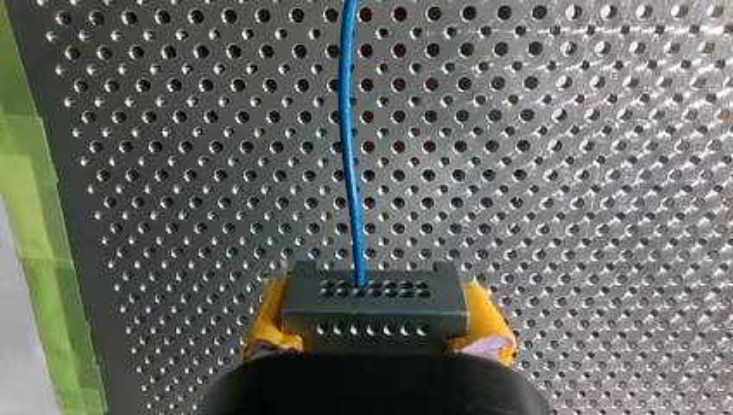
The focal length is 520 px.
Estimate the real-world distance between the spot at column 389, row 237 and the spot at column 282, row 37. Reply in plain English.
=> The distance from the spot at column 389, row 237 to the spot at column 282, row 37 is 15.0 centimeters.
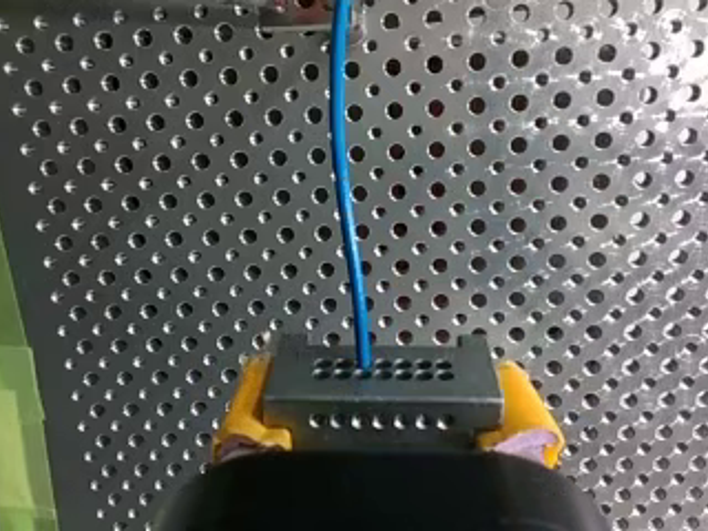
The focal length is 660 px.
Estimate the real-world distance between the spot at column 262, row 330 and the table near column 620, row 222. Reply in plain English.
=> The distance from the spot at column 262, row 330 to the table near column 620, row 222 is 19.7 centimeters.
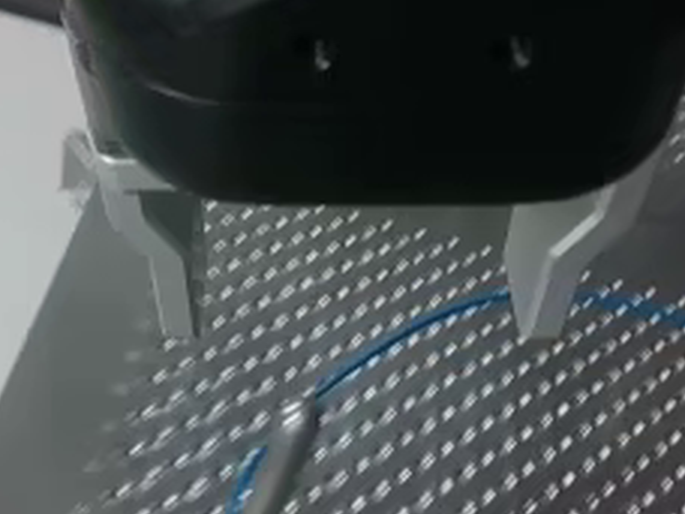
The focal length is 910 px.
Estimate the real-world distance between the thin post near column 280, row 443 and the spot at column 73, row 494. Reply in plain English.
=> The distance from the thin post near column 280, row 443 to the spot at column 73, row 494 is 16.6 centimeters.
